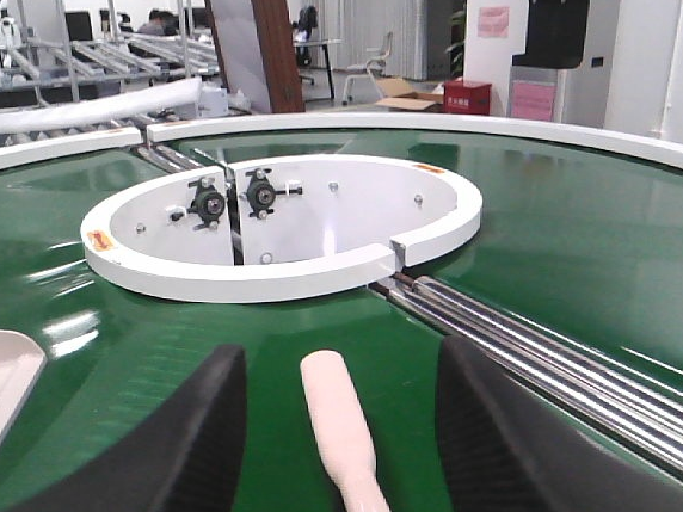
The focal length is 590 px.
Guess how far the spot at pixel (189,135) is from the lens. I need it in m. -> 1.64
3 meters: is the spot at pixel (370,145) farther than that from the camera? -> nope
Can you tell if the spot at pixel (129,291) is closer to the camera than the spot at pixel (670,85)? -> yep
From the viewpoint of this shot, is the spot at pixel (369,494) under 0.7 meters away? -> yep
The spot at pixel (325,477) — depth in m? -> 0.46
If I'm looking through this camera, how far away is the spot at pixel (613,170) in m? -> 1.23
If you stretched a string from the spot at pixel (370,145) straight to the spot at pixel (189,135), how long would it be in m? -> 0.52
